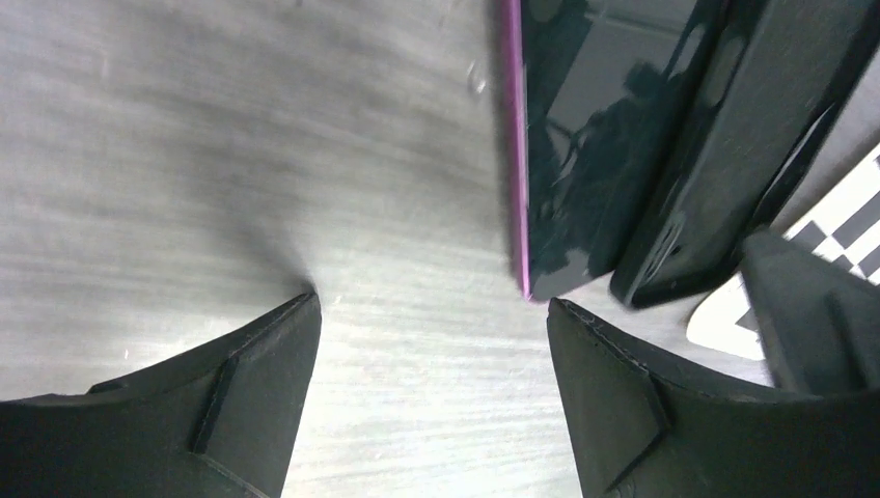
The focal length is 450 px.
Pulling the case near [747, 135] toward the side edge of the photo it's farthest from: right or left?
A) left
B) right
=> A) left
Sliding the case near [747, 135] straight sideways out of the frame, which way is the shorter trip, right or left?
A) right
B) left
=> A) right
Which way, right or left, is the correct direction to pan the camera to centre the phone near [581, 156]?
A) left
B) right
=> B) right
